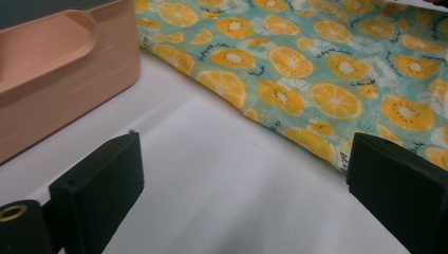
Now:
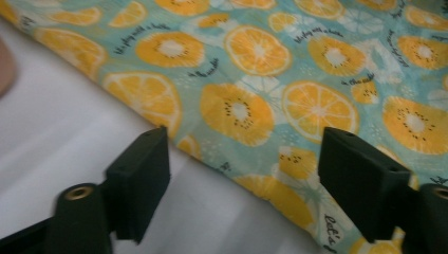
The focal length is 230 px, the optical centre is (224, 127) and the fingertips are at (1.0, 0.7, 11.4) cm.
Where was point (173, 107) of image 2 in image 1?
[242, 90]
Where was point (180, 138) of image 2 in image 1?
[246, 109]
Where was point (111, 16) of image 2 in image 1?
[191, 38]
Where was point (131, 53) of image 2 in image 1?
[209, 60]
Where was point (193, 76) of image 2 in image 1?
[251, 74]
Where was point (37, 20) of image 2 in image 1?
[150, 39]
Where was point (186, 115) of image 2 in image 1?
[250, 96]
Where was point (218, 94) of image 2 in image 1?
[268, 85]
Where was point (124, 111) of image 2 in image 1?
[208, 94]
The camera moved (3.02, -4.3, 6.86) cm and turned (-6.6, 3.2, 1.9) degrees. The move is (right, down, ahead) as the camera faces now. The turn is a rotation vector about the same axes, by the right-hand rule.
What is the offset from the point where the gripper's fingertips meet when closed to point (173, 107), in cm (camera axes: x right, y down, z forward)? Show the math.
In image 1: (242, 90)
Lens distortion: small
Without the rotation = (242, 90) rotated by (6.6, -3.2, -1.9) degrees = (228, 62)
Disparity in x = 228 - 173 = 55 px
Pixels from centre = 228 - 224 = 4 px
Depth = (focal length × move right - pixels from centre × move ahead) / disparity = (230 × 3.02 - 4 × 6.86) / 55 = (694.6 - 27.44) / 55 = 667.16 / 55 = 12.1 cm
Right of the camera = (x - centre x) × depth / focal length = (173 - 224) × 12.1 / 230 = -2.7 cm
Down from the camera = (y - centre y) × depth / focal length = (107 - 127) × 12.1 / 230 = -1.1 cm
Offset = (right, down, depth) - fingertips = (-2.7, -1.1, 12.1) - (1.0, 0.7, 11.4) = (-3.7, -1.8, 0.7) cm
Between the fingers? maybe
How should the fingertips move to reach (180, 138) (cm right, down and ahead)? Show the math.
In image 1: (246, 109)
Lens distortion: small
Without the rotation = (246, 109) rotated by (6.6, -3.2, -1.9) degrees = (232, 82)
Disparity in y = 82 - 138 = -56 px
Pixels from centre = 82 - 127 = -45 px
Depth = (focal length × move down - pixels from centre × move ahead) / disparity = (230 × (-4.3) - (-45) × 6.86) / (-56) = (-989 - (-308.7)) / (-56) = -680.3 / (-56) = 12.1 cm
Right of the camera = (x - centre x) × depth / focal length = (180 - 224) × 12.1 / 230 = -2.3 cm
Down from the camera = (y - centre y) × depth / focal length = (138 - 127) × 12.1 / 230 = 0.6 cm
Offset = (right, down, depth) - fingertips = (-2.3, 0.6, 12.1) - (1.0, 0.7, 11.4) = (-3.3, -0.1, 0.7) cm
Between the fingers? maybe
